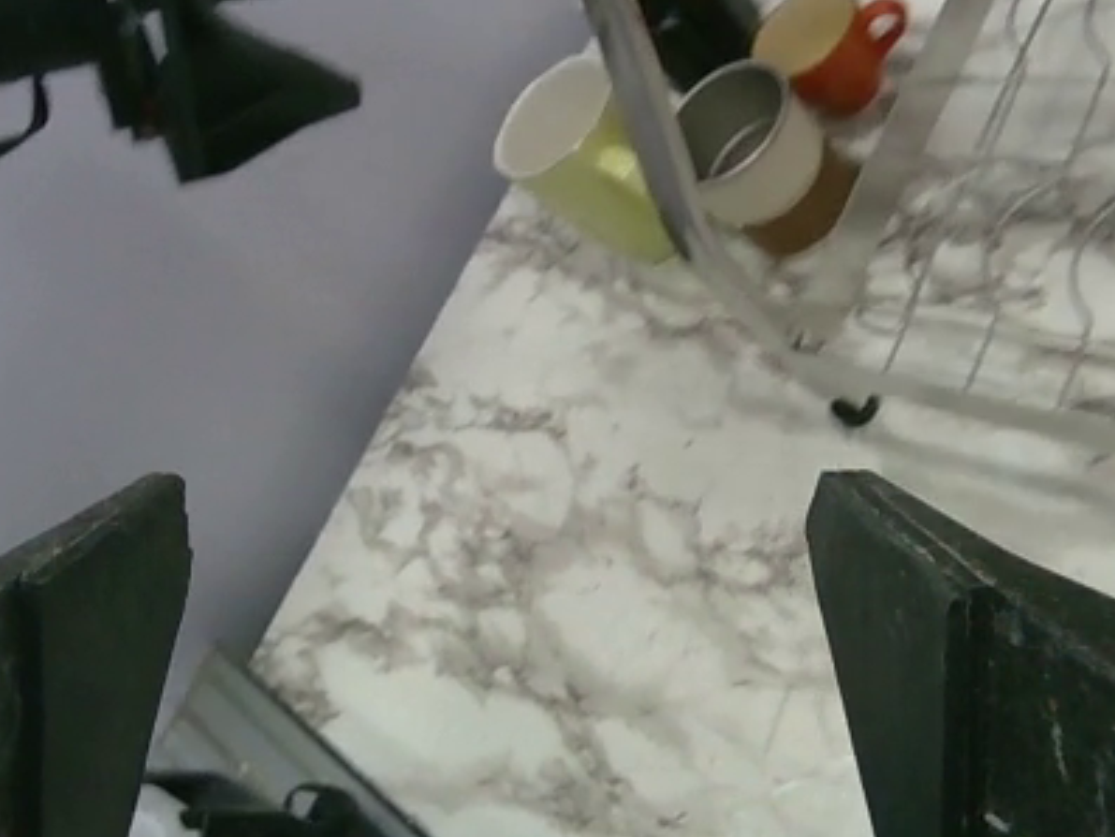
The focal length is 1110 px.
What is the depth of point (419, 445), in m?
0.740
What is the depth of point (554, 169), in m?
0.587
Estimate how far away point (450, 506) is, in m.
0.688
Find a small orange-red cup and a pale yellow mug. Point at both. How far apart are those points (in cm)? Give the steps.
Small orange-red cup: pixel (829, 40), depth ≈ 57.7 cm
Pale yellow mug: pixel (560, 147), depth ≈ 62.6 cm
Difference across the image ≈ 14.8 cm
Depth difference = 62.6 - 57.7 = 4.9 cm
Total distance = sqrt(difference across the image^2 + depth difference^2) = sqrt(14.8^2 + 4.9^2) = 15.6 cm
